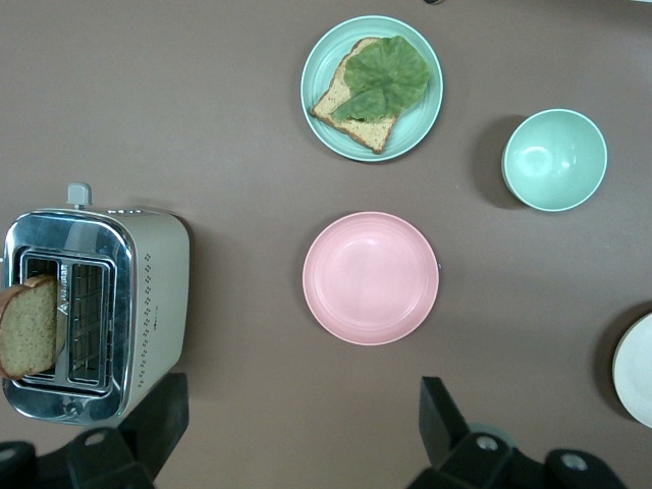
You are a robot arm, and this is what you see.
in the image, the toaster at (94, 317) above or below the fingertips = above
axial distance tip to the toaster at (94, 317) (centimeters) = 29
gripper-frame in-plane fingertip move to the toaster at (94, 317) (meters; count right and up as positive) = -0.27, -0.04
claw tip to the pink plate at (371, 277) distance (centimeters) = 45
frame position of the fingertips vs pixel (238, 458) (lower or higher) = higher
